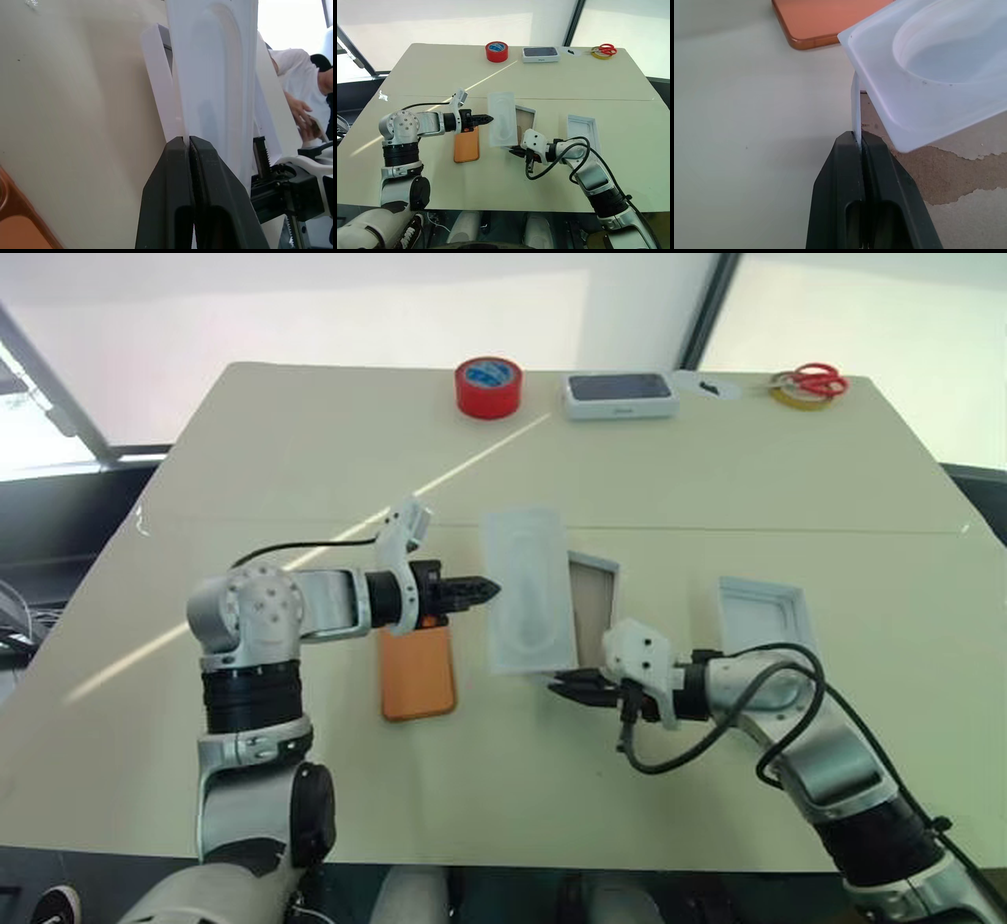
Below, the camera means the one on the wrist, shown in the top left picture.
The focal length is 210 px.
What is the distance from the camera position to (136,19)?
0.22 metres

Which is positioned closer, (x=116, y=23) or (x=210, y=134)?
(x=210, y=134)

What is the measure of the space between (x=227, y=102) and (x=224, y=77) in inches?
0.68

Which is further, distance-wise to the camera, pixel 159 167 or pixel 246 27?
pixel 246 27

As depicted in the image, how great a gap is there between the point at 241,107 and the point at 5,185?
0.14m

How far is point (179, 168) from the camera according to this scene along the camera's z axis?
6.9 centimetres

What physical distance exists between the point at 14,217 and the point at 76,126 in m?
0.06

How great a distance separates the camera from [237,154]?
0.15 meters

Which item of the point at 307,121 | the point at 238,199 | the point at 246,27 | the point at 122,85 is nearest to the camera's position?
the point at 238,199

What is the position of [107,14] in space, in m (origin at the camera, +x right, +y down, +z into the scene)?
(-0.057, -0.105, 0.193)

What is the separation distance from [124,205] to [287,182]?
0.15m

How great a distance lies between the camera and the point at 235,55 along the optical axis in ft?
0.44

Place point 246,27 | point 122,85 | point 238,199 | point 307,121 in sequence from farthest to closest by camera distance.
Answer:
point 307,121 → point 122,85 → point 246,27 → point 238,199

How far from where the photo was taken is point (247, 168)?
0.506ft

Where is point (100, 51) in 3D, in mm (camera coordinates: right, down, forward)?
(-57, -63, 174)

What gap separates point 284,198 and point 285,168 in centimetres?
3.5

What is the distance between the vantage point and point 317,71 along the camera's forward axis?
953 millimetres

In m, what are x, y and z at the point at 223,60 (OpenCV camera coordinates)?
(0.037, -0.043, 0.135)

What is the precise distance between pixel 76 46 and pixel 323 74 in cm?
112.9

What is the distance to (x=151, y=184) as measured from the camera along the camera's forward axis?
0.217 feet

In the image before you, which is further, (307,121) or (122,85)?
(307,121)

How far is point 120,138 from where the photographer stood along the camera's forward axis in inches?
6.46

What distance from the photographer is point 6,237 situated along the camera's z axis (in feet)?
0.30
